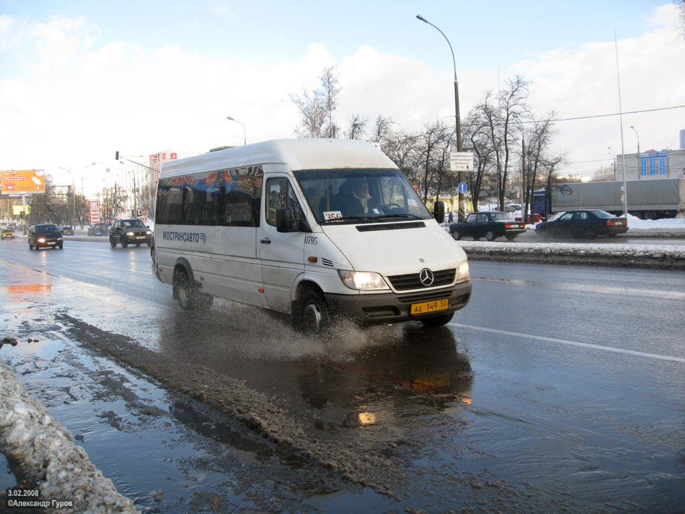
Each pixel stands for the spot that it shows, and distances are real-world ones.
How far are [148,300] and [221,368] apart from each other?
592 cm

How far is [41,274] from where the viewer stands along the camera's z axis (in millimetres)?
18672

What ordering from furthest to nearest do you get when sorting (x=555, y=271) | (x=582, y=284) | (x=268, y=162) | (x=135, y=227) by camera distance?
(x=135, y=227), (x=555, y=271), (x=582, y=284), (x=268, y=162)

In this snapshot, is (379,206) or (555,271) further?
(555,271)

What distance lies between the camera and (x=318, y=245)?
6.57 m

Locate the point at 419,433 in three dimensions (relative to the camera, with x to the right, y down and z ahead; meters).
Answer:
(0.54, 1.25, 4.15)

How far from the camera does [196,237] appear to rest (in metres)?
9.56

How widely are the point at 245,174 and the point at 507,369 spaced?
4468 mm

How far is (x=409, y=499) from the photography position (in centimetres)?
318

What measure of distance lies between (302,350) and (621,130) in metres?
39.7

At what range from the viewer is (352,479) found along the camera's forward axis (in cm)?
342

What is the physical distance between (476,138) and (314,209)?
43.5m

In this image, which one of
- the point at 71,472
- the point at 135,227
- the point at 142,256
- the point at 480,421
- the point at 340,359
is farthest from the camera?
the point at 135,227

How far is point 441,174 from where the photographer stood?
48875mm

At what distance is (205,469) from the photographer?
3678mm

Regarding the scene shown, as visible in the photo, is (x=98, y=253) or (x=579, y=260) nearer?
(x=579, y=260)

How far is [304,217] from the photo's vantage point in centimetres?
692

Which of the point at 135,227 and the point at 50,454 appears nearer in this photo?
the point at 50,454

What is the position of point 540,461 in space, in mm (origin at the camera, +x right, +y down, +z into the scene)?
(1223, 1260, 3596)

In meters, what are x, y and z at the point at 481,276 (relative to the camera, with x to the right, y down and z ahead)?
(3.23, 0.46, 13.52)

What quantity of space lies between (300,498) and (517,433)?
1.68 meters

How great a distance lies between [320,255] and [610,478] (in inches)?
152

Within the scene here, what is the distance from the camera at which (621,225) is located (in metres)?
27.6
